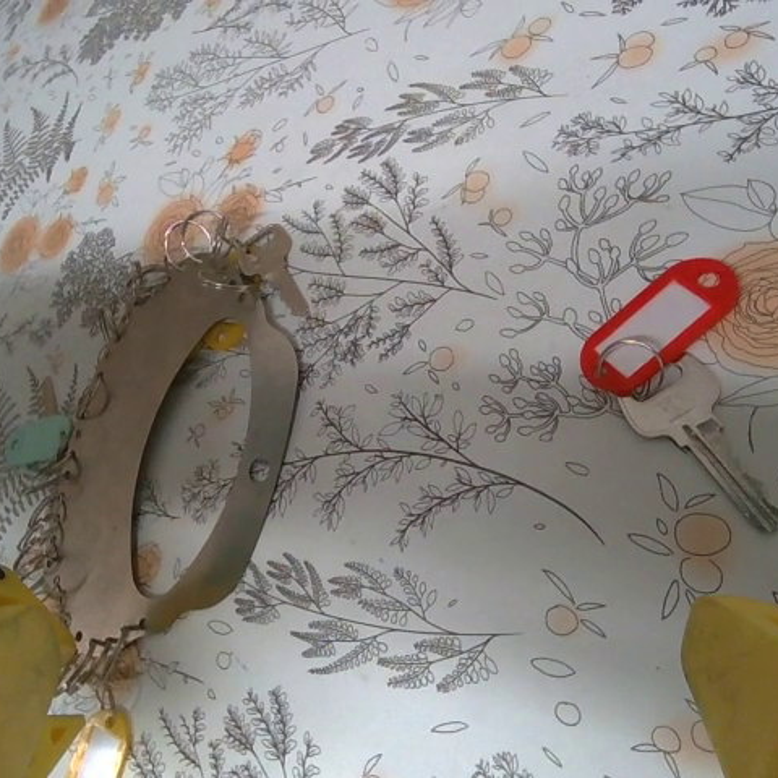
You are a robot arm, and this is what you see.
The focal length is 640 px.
Turn the picture a full 360 degrees. Is the red-headed key at pixel <694, 292> now to the left or right of the teal-headed key at pixel <36, 444>?
right

Swiping the bare metal key at pixel <679, 412> away from the gripper: right or left, from the camera's view?
right

Which way in the image should the teal-headed key at pixel <36, 444> be dragged so it ends up nearer the bare metal key at pixel <679, 412>, right or left?
right

Which fits the blank to make this false, farther from or closer to: 'the red-headed key at pixel <694, 292> is ___ the camera than the teal-headed key at pixel <36, 444>'?
farther from

